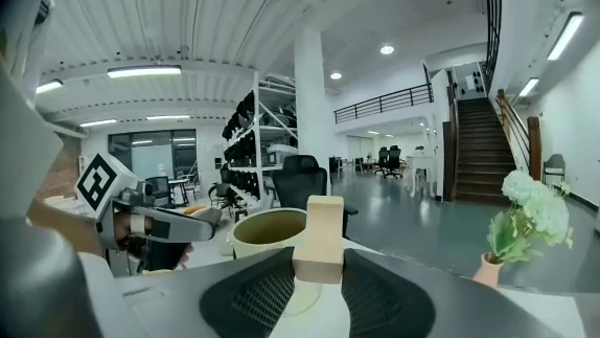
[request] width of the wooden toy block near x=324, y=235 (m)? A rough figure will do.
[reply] 0.03 metres
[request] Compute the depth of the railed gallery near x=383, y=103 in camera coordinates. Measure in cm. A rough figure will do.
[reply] 577 centimetres
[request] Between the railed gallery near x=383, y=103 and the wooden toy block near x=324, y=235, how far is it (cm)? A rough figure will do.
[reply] 675 centimetres
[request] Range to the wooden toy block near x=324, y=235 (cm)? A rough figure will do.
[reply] 11 centimetres
